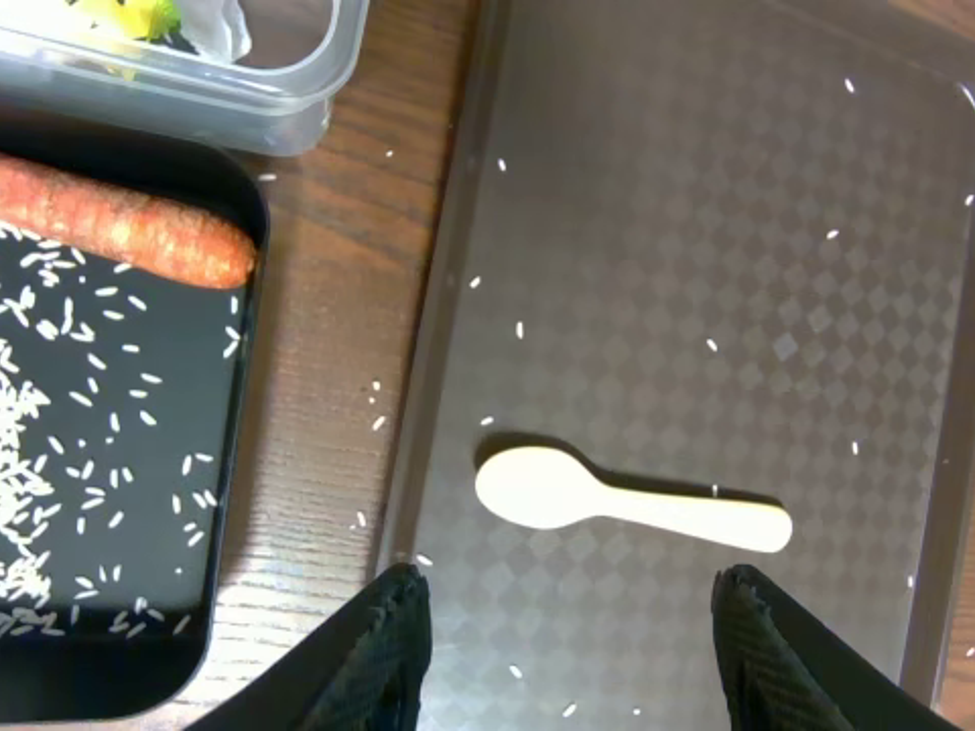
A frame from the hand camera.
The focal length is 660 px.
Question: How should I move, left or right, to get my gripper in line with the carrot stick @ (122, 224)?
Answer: Looks like left.

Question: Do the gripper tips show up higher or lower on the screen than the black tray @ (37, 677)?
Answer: The gripper tips are higher in the picture.

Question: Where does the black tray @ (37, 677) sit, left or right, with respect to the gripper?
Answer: Easy: left.

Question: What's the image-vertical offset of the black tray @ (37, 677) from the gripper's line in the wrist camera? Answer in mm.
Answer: Should be 121 millimetres down.

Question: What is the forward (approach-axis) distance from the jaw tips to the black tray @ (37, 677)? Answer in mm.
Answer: Looks like 82 millimetres.

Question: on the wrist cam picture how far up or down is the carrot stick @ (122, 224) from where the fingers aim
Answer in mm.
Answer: That's 19 millimetres up, gripper frame.

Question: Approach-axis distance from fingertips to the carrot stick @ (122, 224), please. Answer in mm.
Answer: 144 millimetres ahead.

